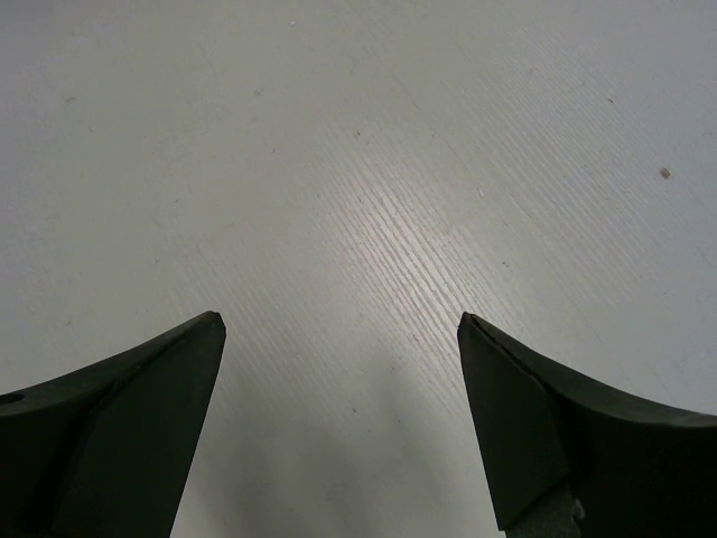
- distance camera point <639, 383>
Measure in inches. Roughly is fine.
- Its depth is about 10 inches.
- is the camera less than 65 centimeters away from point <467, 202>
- yes
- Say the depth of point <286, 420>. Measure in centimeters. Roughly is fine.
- That's 24 centimeters.
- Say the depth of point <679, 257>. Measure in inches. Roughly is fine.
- Point <679, 257> sits about 10 inches away.
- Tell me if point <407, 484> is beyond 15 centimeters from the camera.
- yes
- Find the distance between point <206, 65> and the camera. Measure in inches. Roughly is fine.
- The depth is 11 inches.
